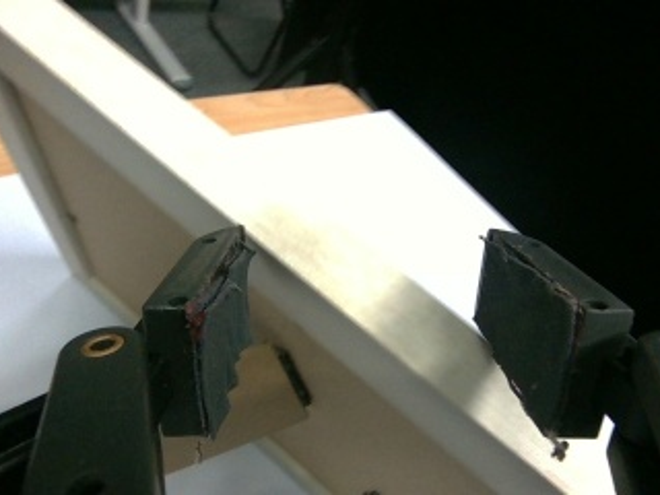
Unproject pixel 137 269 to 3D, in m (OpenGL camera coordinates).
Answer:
(-0.098, -0.011, -0.226)

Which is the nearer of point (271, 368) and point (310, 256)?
point (310, 256)

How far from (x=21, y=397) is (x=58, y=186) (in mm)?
114

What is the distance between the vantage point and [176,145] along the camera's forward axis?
13.4 cm

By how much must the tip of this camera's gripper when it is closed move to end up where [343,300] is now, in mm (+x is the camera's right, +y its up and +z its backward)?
(-4, -6, -6)

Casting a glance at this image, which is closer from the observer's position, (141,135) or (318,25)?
(141,135)

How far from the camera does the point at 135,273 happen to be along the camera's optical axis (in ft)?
0.759

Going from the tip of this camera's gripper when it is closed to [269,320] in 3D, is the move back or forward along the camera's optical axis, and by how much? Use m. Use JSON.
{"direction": "forward", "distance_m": 0.057}

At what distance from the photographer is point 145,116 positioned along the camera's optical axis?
5.40 inches

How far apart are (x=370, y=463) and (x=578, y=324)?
14.5 cm

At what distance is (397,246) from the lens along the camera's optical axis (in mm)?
422

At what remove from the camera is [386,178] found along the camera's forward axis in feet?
1.591

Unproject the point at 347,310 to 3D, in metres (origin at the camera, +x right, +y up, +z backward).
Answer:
(0.005, -0.017, -0.118)

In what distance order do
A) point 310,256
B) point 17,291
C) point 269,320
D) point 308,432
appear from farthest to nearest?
1. point 17,291
2. point 308,432
3. point 269,320
4. point 310,256

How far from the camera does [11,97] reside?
18.2 centimetres

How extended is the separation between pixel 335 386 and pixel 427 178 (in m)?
0.388

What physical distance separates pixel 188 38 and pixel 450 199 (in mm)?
1561

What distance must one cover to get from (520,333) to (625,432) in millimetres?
24

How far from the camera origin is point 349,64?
148.1 cm

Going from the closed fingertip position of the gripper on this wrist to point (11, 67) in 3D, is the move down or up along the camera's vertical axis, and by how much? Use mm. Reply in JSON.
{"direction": "up", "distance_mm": 71}

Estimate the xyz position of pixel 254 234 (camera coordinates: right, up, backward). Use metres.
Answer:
(-0.021, 0.004, -0.123)

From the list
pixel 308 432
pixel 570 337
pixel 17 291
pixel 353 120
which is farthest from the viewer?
pixel 353 120

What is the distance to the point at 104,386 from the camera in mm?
58

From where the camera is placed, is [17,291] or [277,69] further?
[277,69]

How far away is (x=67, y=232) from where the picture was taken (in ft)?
0.802

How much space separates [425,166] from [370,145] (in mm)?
72

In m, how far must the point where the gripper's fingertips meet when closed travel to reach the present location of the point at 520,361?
0.042
